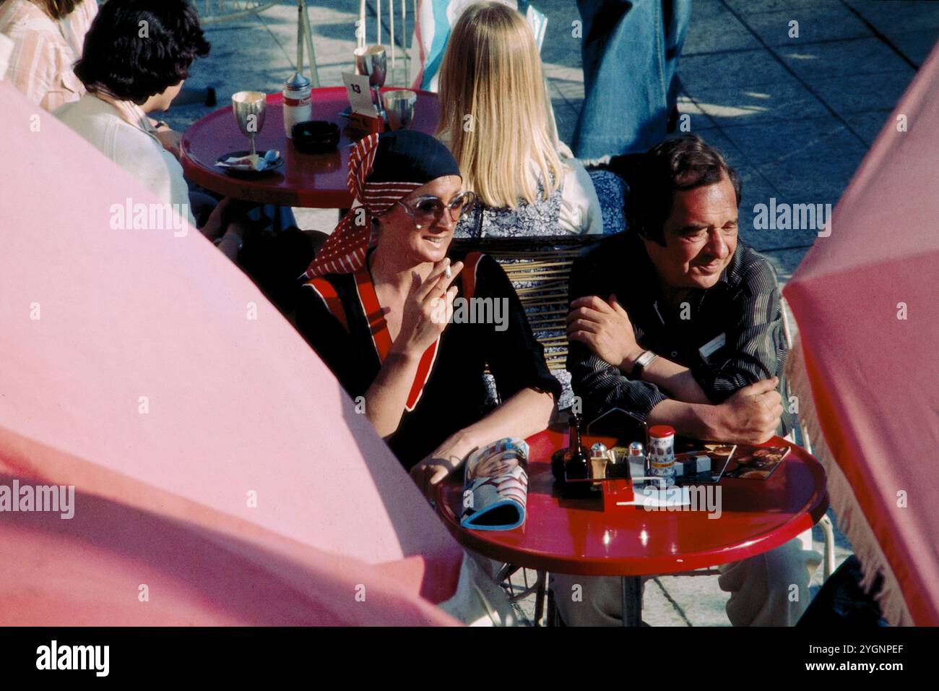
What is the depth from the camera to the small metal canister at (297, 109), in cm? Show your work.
Opposite edges: (291, 75), (291, 137)
Physical span across the view ≈ 26.9 cm
Span in the image = 137 - 75 = 62 px
Focal length ≈ 1160 px
Depth = focal length · physical span / span in the image = 1160 · 26.9 / 62 = 503.3 cm
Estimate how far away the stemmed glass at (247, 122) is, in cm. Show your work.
Opposite edges: (251, 91), (251, 154)
Physical span across the view ≈ 27.3 cm
Span in the image = 154 - 91 = 63 px
Depth = focal length · physical span / span in the image = 1160 · 27.3 / 63 = 502.7 cm
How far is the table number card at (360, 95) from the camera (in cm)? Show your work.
Opposite edges: (353, 73), (365, 116)
Physical span across the view ≈ 19.1 cm
Span in the image = √((365 - 353)² + (116 - 73)²) = 45 px
Depth = focal length · physical span / span in the image = 1160 · 19.1 / 45 = 492.4 cm
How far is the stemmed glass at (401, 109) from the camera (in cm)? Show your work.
Opposite edges: (398, 89), (398, 129)
Physical span across the view ≈ 17.6 cm
Span in the image = 129 - 89 = 40 px
Depth = focal length · physical span / span in the image = 1160 · 17.6 / 40 = 510.4 cm
